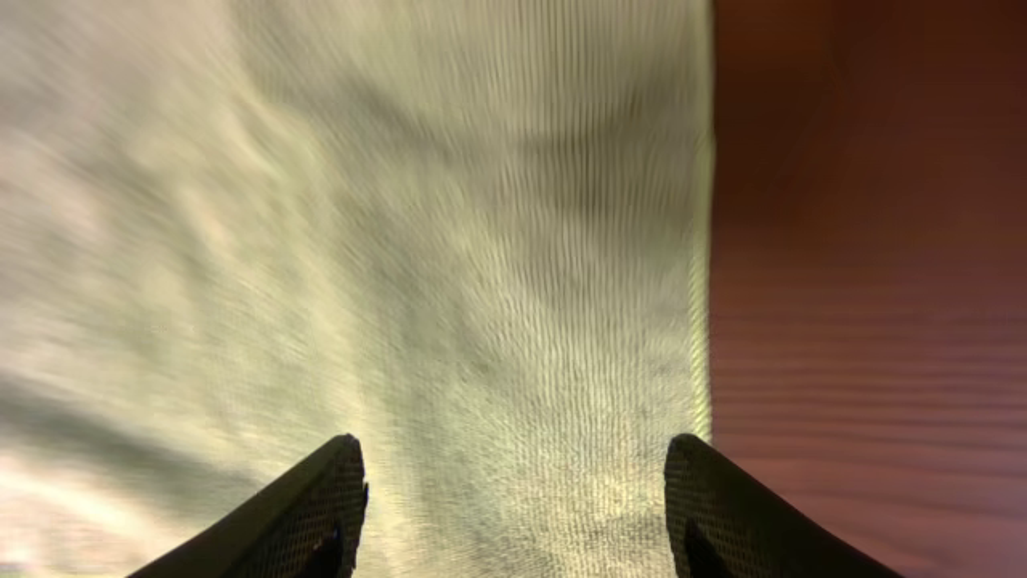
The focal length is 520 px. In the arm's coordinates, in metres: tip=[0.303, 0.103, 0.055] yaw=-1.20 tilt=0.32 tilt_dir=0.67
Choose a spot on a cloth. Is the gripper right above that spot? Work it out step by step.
Cloth: at (355, 211)
Spot straight below the gripper: (530, 374)
Offset right in the image: about -0.054 m
Offset up in the image: about 0.050 m
Image right, in the arm's axes = (cos(yaw), sin(yaw)) = (cos(-1.20), sin(-1.20)) = (0.362, -0.932)
Image up, in the arm's axes = (-sin(yaw), cos(yaw)) = (0.932, 0.362)
Move = offset right * image right + offset up * image up = -0.054 * (0.362, -0.932) + 0.050 * (0.932, 0.362) = (0.027, 0.068) m
Target = tip + move = (0.303, 0.103) + (0.027, 0.068) = (0.330, 0.171) m
Length of the move = sqrt(0.027^2 + 0.068^2) = 0.073 m
Lined up (within 0.02 m)? 0.073 >= 0.02, so no
